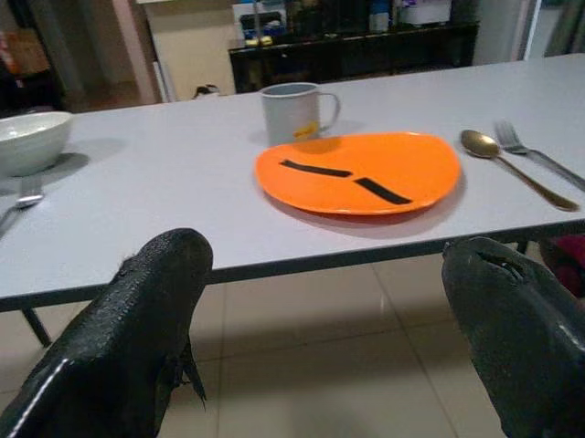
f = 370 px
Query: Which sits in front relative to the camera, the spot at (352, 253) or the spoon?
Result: The spot at (352, 253).
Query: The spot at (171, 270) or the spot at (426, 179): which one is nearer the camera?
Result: The spot at (171, 270).
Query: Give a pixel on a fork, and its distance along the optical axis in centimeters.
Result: (533, 153), 42.8 centimetres
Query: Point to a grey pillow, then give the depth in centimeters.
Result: I don't see any grey pillow in this image.
